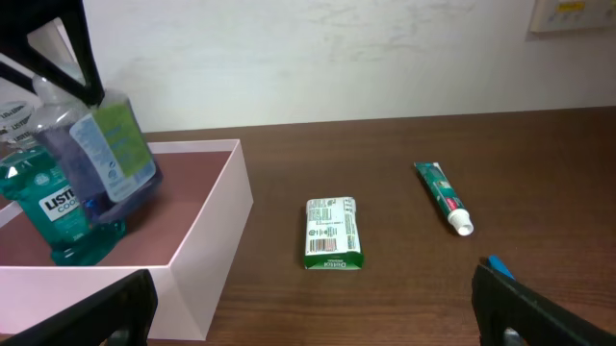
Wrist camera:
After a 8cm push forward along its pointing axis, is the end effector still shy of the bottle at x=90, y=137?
Yes
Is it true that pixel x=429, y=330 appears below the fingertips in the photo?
Yes.
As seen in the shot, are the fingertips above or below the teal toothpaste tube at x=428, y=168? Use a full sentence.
The fingertips appear below the teal toothpaste tube at x=428, y=168 in the shot.
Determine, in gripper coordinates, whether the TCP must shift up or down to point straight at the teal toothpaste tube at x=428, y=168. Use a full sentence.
For pointing at the teal toothpaste tube at x=428, y=168, the required vertical shift in the gripper frame is down.
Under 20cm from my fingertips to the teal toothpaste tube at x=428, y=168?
No
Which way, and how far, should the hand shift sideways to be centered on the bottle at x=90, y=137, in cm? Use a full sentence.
The sideways correction needed to align the end effector with the bottle at x=90, y=137 is 17.9cm to the left.
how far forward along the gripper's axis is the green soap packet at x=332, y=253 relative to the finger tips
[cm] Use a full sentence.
Ignoring sideways offset, the green soap packet at x=332, y=253 is ahead of the fingertips along the gripper's pointing direction by 16.1cm.
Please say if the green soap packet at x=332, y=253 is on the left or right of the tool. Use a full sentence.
Compared with the jaws, the green soap packet at x=332, y=253 is off to the right.
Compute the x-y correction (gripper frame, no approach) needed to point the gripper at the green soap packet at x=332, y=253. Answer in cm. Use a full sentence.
The alignment correction needed for the green soap packet at x=332, y=253 in the end effector's frame is 2.4cm to the right and 11.9cm down.
